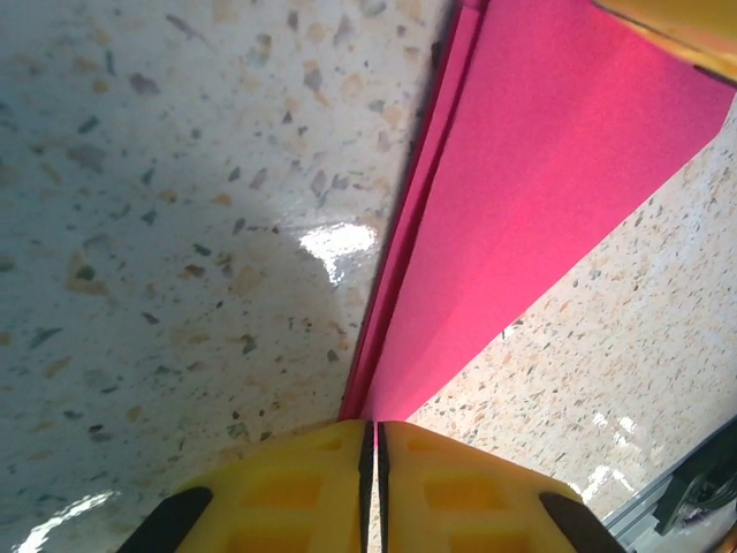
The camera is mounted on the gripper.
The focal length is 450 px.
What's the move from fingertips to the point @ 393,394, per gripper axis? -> The fingertips need to go 0.4 centimeters right, 0.7 centimeters up and 0.7 centimeters forward.
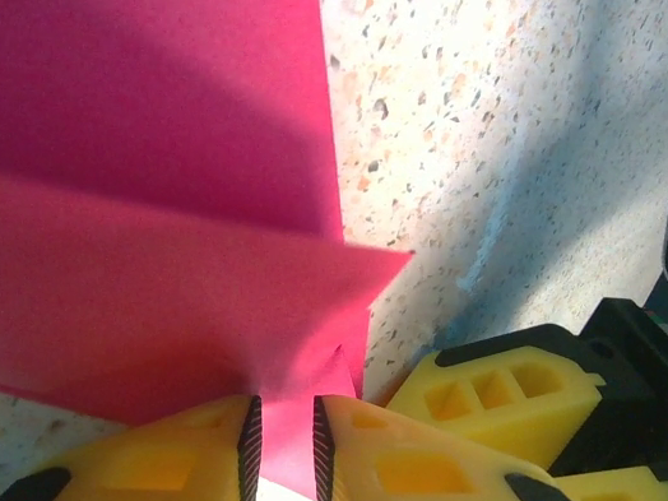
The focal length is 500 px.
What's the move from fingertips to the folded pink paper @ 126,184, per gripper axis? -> The fingertips need to go 1.9 centimeters left, 5.2 centimeters up and 1.4 centimeters back.
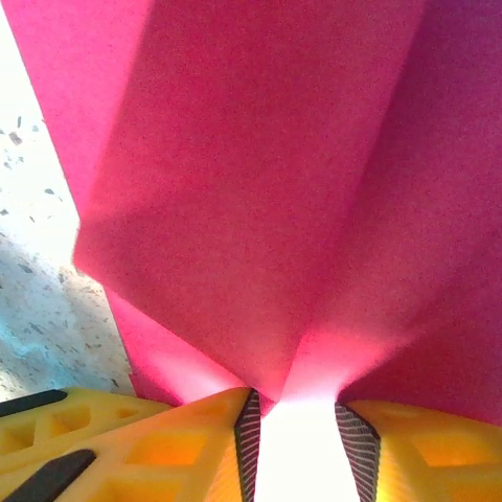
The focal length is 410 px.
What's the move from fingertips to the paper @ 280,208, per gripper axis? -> The fingertips need to go 0.5 centimeters left, 4.9 centimeters up and 0.4 centimeters back.
